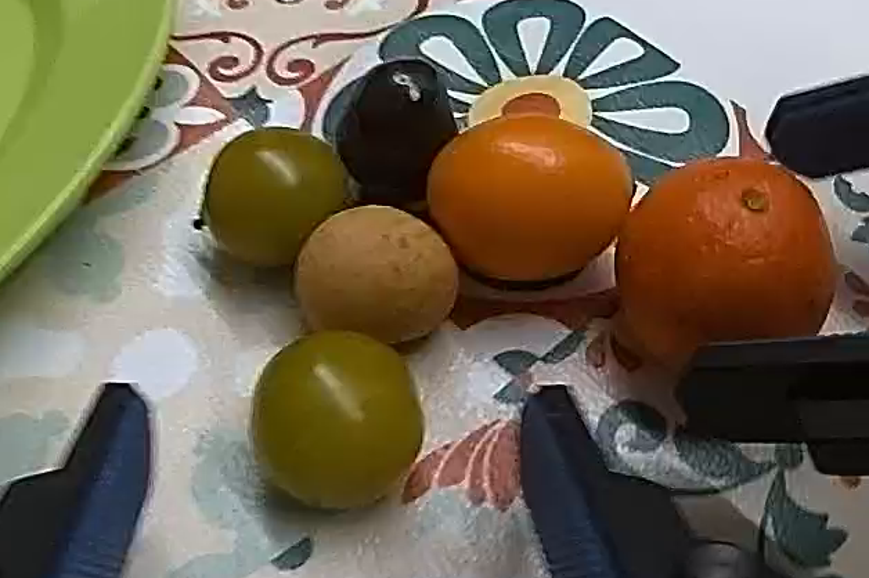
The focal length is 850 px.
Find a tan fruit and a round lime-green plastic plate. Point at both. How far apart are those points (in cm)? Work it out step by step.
Tan fruit: pixel (377, 274), depth ≈ 14.0 cm
Round lime-green plastic plate: pixel (65, 75), depth ≈ 19.5 cm
Difference across the image ≈ 8.2 cm
Depth difference = 19.5 - 14.0 = 5.5 cm
Distance = √(difference across the image² + depth difference²) = √(8.2² + 5.5²) = 9.9 cm
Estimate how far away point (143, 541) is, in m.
0.132
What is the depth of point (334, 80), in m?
0.204
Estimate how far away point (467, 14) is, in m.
0.217
